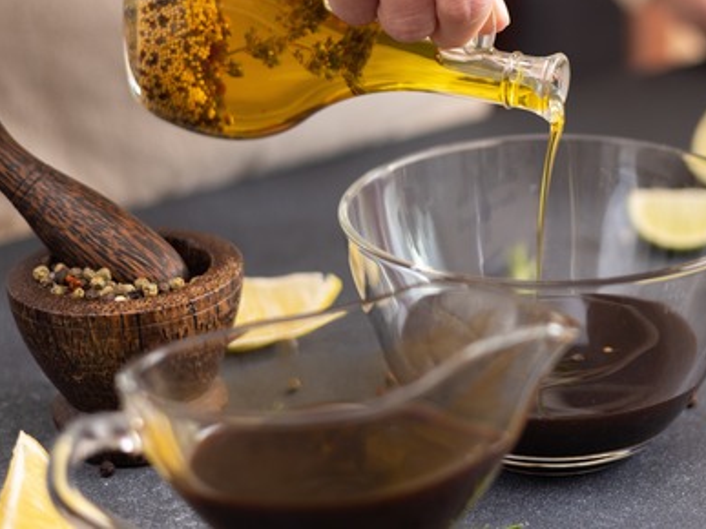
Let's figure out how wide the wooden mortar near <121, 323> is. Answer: 8.4 cm
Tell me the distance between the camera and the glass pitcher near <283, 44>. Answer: 94.8 cm
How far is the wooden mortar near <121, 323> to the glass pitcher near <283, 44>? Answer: 13.2 cm
